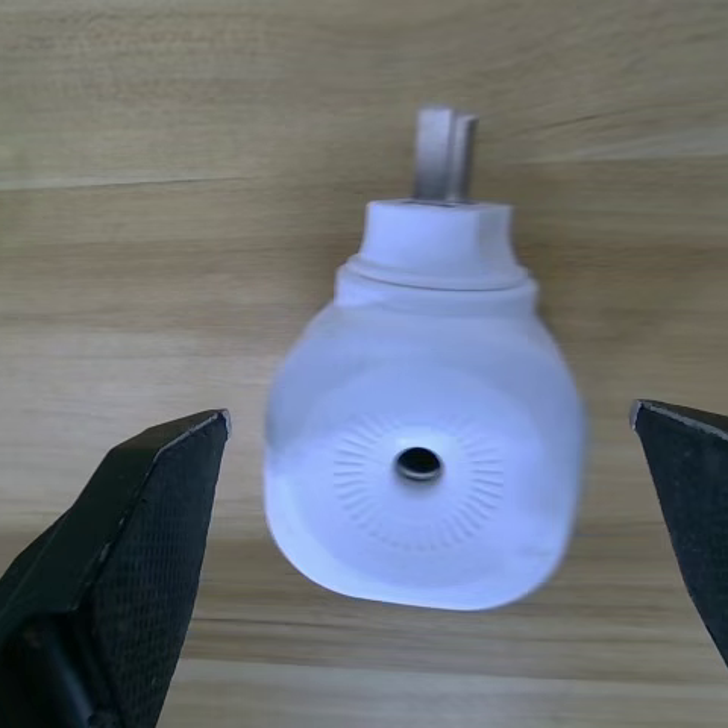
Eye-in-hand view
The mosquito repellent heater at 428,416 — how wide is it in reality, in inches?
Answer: 1.8
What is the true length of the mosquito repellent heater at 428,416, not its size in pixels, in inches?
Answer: 3.6
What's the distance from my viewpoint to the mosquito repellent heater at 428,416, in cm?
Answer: 9.3
